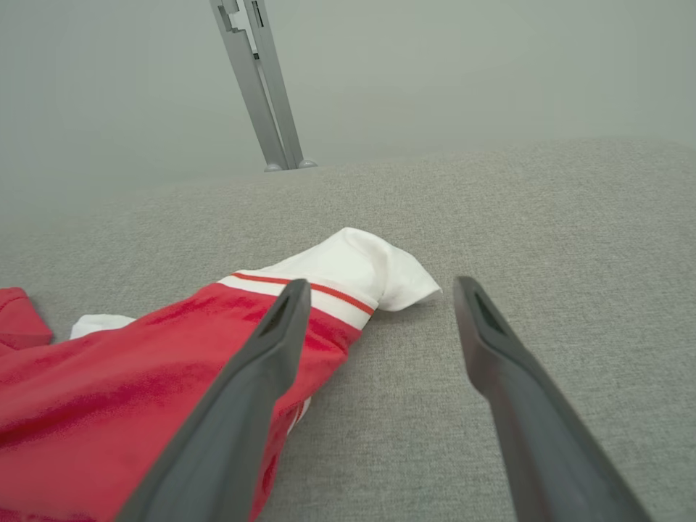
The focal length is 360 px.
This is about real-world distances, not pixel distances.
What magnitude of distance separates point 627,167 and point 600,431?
270 millimetres

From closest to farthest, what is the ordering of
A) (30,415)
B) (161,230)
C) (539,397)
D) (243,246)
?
1. (539,397)
2. (30,415)
3. (243,246)
4. (161,230)

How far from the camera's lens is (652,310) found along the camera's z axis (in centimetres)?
19.5

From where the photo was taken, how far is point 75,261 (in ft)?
1.043

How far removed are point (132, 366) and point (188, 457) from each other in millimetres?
127

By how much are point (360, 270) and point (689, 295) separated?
19.9 centimetres

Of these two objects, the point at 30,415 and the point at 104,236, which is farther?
the point at 104,236

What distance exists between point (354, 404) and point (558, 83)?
0.654m

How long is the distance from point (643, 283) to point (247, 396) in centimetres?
24.7

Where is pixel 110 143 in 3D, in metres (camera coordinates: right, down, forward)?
(-0.459, -0.229, 0.710)

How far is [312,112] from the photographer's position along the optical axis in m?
0.648

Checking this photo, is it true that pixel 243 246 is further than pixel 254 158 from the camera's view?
No

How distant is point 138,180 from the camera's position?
76.2cm

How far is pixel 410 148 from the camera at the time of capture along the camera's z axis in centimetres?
67.9

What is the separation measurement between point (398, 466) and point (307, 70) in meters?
0.611

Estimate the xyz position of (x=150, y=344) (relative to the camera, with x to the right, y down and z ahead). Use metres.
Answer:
(-0.096, 0.041, 0.180)

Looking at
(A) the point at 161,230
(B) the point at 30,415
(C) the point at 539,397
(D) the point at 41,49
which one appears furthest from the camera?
(D) the point at 41,49

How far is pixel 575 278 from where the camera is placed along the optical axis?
0.220 m

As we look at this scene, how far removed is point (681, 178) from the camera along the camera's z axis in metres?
0.290

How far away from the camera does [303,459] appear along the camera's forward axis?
170 mm

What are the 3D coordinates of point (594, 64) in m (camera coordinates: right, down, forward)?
(0.408, -0.326, 0.558)

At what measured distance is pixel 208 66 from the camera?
607mm

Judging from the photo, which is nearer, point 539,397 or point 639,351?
point 539,397
